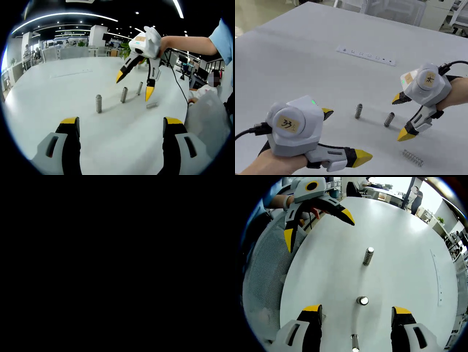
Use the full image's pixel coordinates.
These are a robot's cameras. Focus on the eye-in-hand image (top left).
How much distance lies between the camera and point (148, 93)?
0.21m

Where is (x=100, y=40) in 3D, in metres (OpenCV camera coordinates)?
(-1.361, -3.103, 4.673)

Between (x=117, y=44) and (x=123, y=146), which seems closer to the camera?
(x=123, y=146)

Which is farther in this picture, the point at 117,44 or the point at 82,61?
the point at 117,44

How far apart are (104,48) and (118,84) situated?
312.1 cm

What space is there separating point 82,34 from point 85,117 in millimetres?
6443

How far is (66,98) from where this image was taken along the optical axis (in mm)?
232

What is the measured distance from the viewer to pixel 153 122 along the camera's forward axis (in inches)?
7.71

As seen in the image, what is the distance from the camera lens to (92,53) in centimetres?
282.9

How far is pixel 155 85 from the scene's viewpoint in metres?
0.44

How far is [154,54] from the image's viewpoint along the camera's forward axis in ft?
0.55

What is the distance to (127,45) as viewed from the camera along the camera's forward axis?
0.71 m

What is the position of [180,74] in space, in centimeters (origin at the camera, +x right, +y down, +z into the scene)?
(111.5, -19.3, 107.2)

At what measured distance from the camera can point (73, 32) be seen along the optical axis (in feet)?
13.18

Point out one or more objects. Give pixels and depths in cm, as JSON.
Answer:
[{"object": "white power strip", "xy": [67, 74], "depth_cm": 41.0}]

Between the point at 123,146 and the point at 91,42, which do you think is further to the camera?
the point at 91,42

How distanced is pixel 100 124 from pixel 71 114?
0.300 ft

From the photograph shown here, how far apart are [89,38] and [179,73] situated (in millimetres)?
5792
